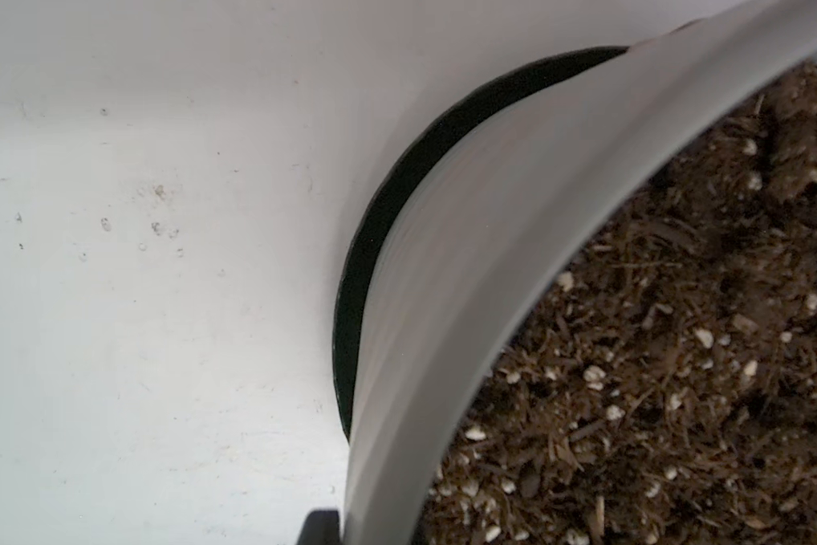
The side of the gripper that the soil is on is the right.
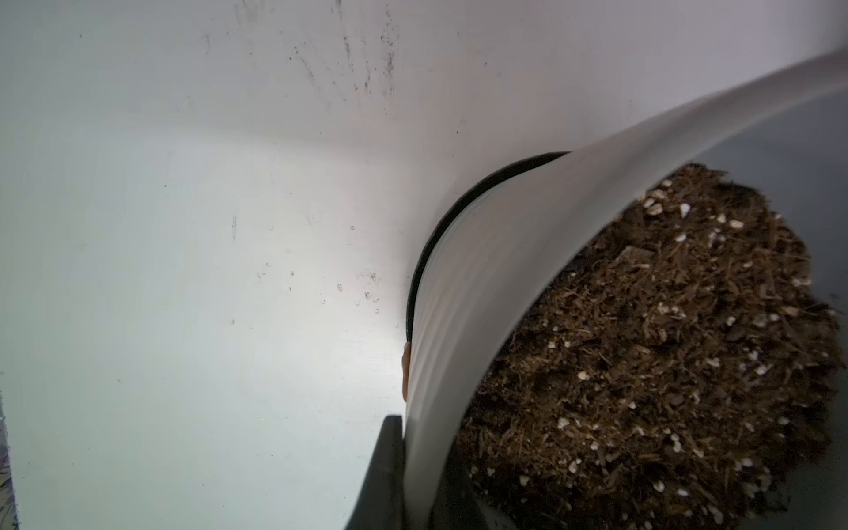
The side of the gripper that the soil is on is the right.
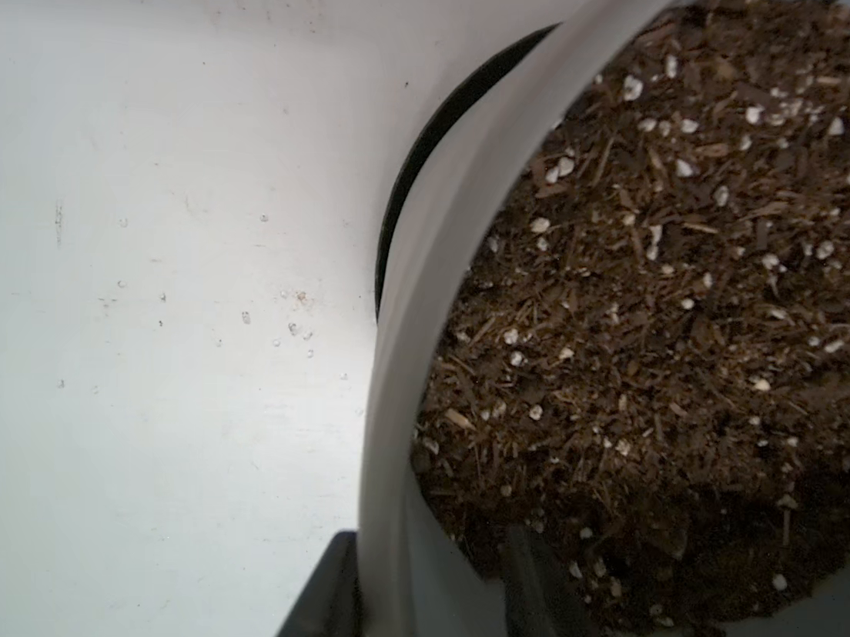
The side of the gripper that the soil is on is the right.
